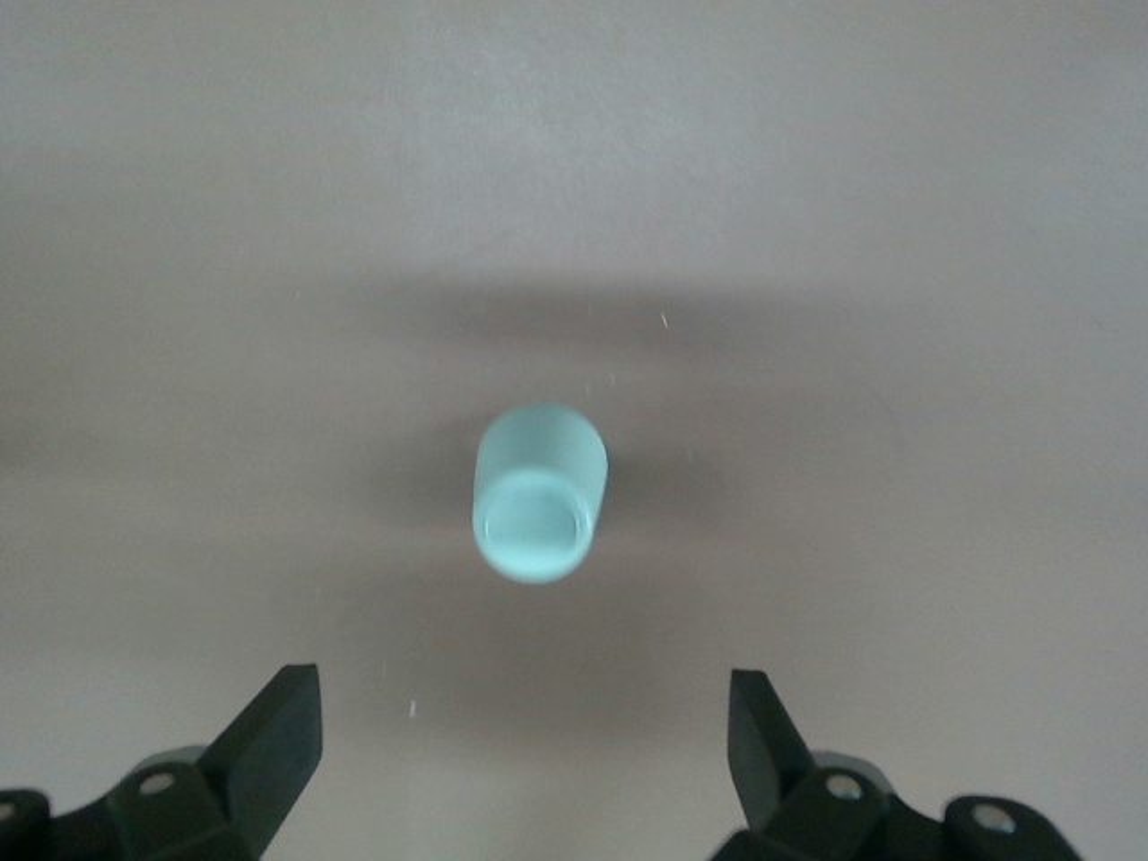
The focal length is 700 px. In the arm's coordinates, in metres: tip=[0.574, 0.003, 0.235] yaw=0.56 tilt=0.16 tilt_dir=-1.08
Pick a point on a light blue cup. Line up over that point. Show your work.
Light blue cup: pixel (540, 474)
Going straight down, the gripper lands at: (555, 459)
Offset right in the image: about -0.007 m
Offset up in the image: about -0.003 m
Image right, in the arm's axes = (cos(yaw), sin(yaw)) = (cos(0.56), sin(0.56)) = (0.847, 0.531)
Image up, in the arm's axes = (-sin(yaw), cos(yaw)) = (-0.531, 0.847)
Move = offset right * image right + offset up * image up = -0.007 * (0.847, 0.531) + (-0.003) * (-0.531, 0.847) = (-0.004, -0.006) m
Goal = tip + move = (0.574, 0.003) + (-0.004, -0.006) = (0.570, -0.003) m
Length of the move = sqrt((-0.004)^2 + (-0.006)^2) = 0.007 m
Lined up before the move (within 0.02 m)? 0.007 < 0.02, so yes
